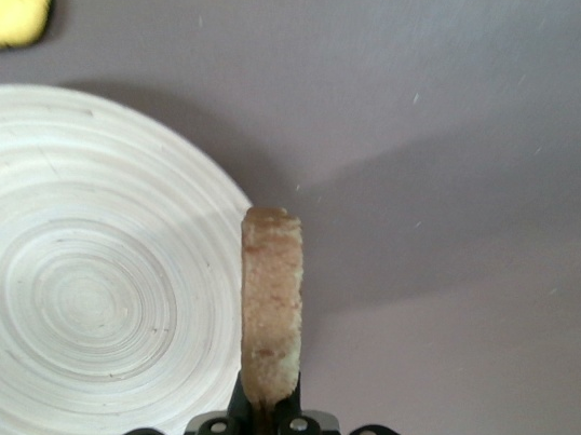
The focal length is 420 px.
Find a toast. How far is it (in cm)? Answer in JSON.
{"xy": [271, 303], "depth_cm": 12.3}
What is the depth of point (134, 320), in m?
0.303
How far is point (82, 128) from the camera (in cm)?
24.6
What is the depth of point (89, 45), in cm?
26.6
